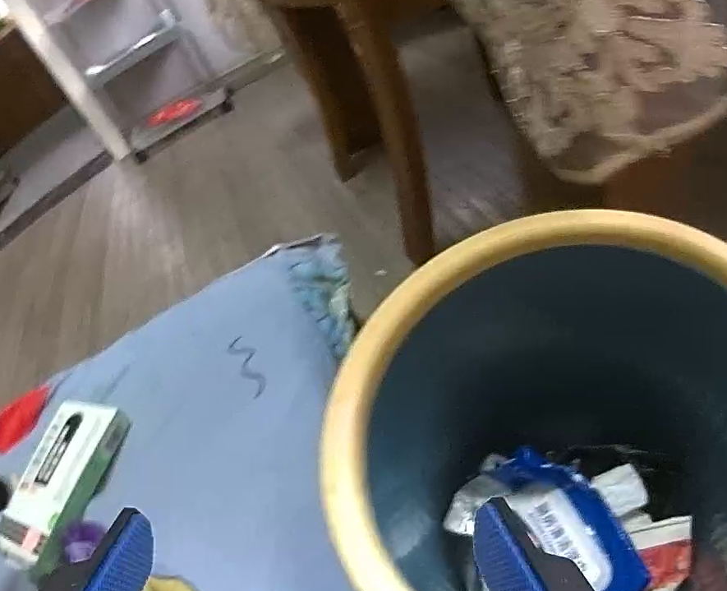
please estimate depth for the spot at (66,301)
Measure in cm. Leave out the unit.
101.3
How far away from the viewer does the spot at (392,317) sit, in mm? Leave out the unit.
273
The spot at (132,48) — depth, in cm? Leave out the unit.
124.9
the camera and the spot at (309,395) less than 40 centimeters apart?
yep
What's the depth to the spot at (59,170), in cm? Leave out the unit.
188.2
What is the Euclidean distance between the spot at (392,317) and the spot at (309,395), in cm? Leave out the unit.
6.8
